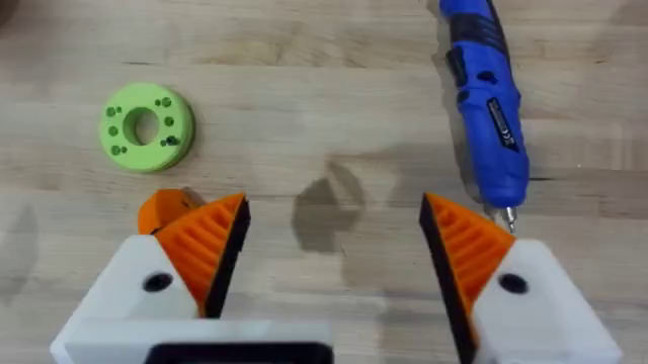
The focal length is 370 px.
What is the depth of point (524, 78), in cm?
35.9
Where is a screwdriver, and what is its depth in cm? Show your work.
Position in the image: (486, 101)
Edges: (458, 109), (519, 96)
Size in the image = sqrt((519 - 458)^2 + (109 - 96)^2) = 62 px
Actual size ≈ 5.2 cm
Distance from the camera = focal length * actual size / size in the image = 370 * 5.2 / 62 = 31.0 cm
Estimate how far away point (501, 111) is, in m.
0.32
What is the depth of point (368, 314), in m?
0.37
